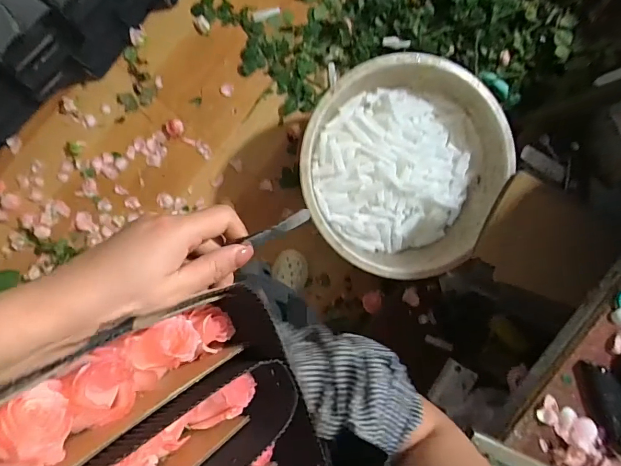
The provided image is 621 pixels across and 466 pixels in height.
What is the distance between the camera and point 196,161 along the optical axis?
1.338m

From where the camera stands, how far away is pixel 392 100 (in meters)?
1.106

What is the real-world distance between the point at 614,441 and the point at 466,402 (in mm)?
694

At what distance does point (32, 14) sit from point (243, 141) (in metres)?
0.642

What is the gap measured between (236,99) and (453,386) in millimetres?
1161

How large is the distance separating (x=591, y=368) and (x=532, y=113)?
32.65 inches

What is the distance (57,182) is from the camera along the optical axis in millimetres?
1293

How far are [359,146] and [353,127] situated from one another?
6.4 centimetres

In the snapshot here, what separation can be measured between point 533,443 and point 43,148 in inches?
57.61

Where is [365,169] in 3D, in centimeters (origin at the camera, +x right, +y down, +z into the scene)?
(15.0, -17.4, 110.8)

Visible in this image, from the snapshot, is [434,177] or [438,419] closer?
[438,419]

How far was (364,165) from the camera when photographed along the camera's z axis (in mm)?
1100

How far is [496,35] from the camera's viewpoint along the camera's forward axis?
128.4 cm

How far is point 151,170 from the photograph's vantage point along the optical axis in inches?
52.48

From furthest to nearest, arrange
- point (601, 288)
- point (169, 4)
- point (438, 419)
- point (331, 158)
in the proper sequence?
point (169, 4)
point (331, 158)
point (601, 288)
point (438, 419)

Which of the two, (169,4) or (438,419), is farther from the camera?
(169,4)

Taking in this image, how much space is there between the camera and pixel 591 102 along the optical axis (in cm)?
107.6

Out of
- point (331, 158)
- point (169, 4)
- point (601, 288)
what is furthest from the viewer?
point (169, 4)

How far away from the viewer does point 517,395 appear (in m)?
0.631

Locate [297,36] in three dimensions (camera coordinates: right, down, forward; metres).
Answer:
(-0.042, -0.649, 1.348)

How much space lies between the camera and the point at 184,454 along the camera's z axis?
203 millimetres

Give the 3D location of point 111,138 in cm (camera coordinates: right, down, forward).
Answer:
(-63.5, -30.2, 130.0)

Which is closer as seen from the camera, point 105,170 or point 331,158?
point 331,158
